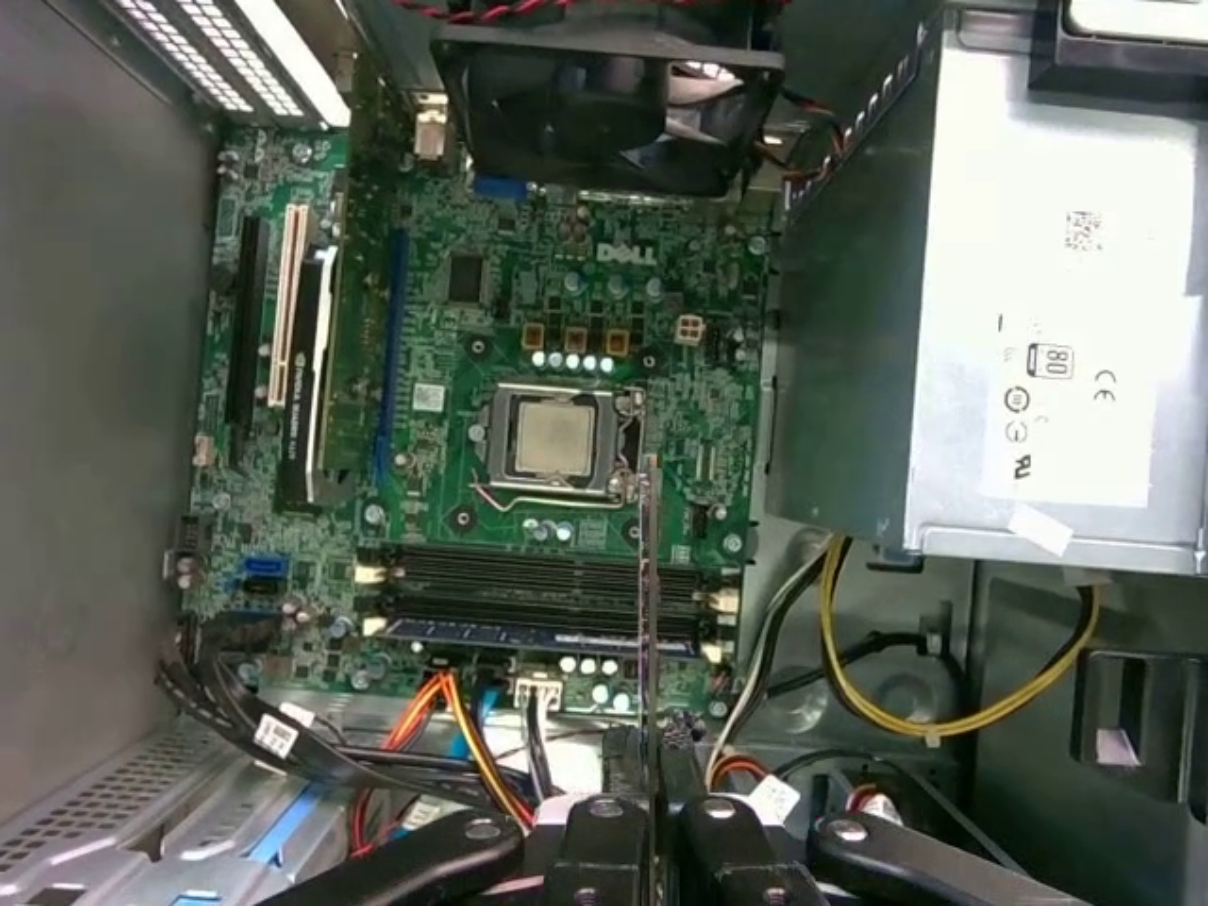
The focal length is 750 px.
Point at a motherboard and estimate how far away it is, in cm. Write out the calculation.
Pixel: (450, 353)
Edge pixels: (204, 361), (753, 432)
Span in the image = √((753 - 204)² + (432 - 361)²) = 554 px
Physical span ≈ 24.1 cm
Depth = focal length · physical span / span in the image = 750 · 24.1 / 554 = 32.6 cm
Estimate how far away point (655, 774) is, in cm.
13.7
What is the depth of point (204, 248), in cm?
32.2
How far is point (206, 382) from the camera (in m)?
0.323
